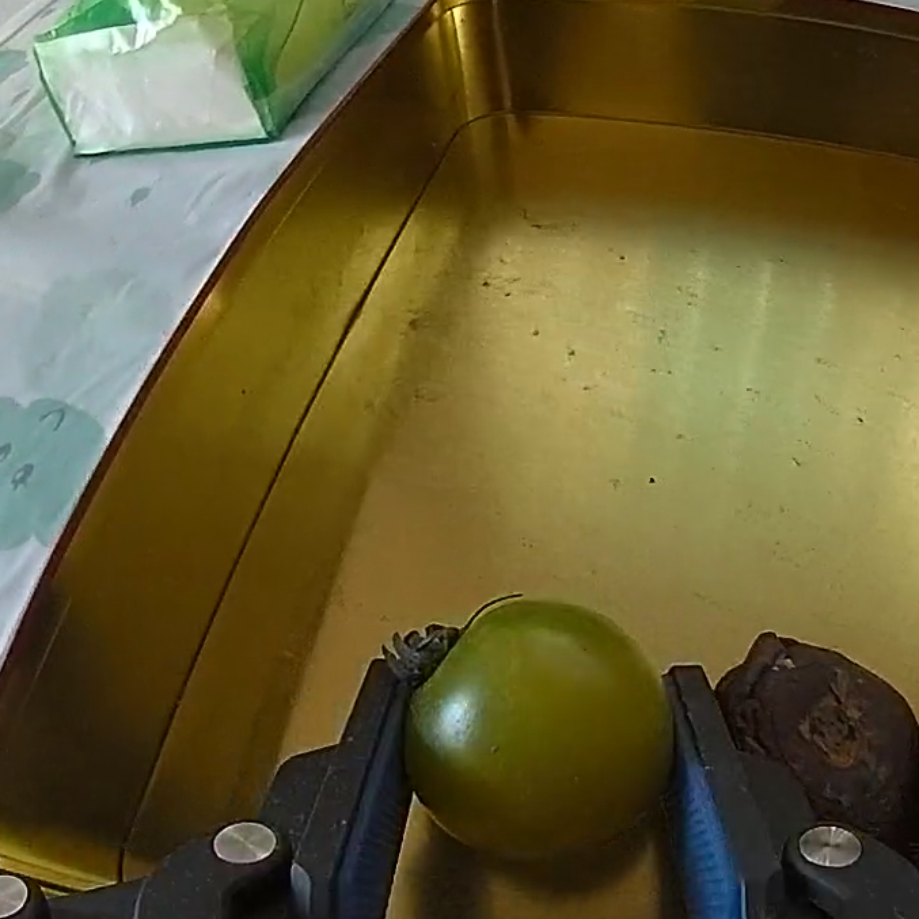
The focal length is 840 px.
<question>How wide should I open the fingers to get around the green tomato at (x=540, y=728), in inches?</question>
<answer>1.3 inches, roughly.</answer>
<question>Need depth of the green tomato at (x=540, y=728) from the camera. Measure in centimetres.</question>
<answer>Approximately 9.8 centimetres.</answer>
